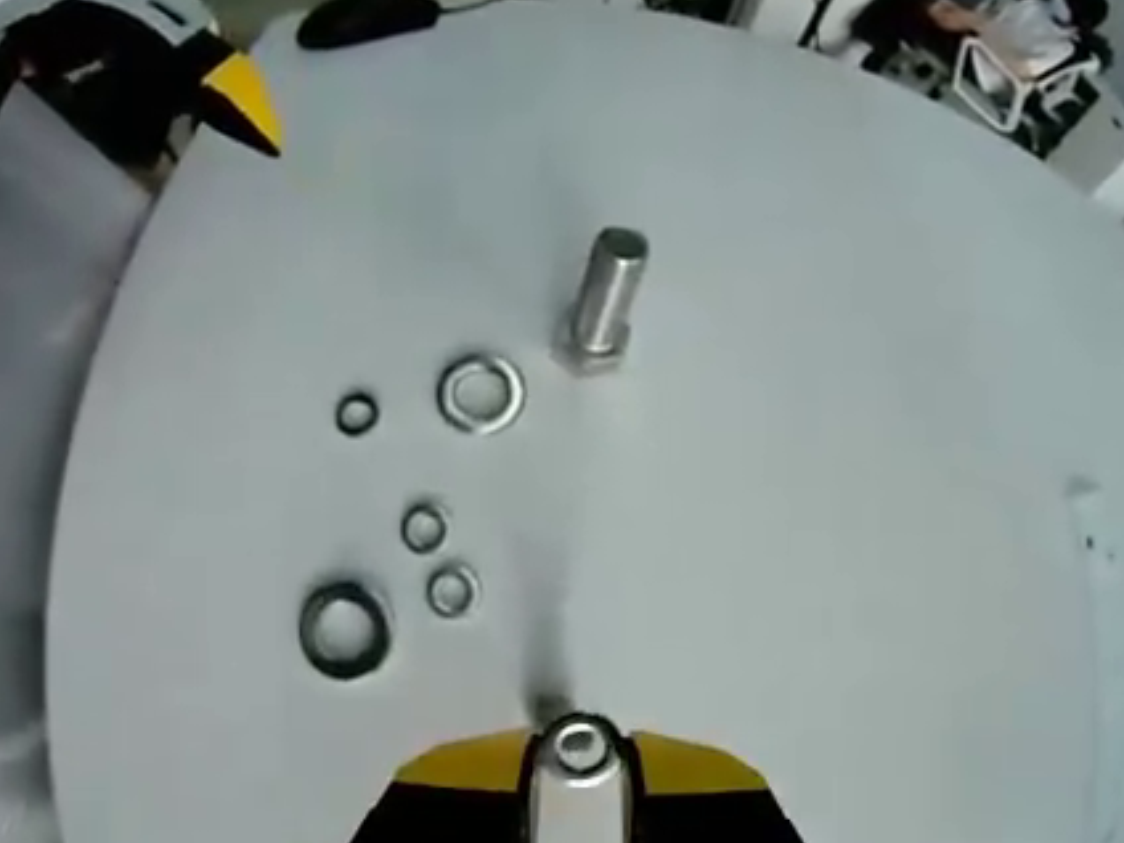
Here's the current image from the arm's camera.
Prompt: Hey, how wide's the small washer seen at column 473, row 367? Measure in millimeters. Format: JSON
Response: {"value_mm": 34}

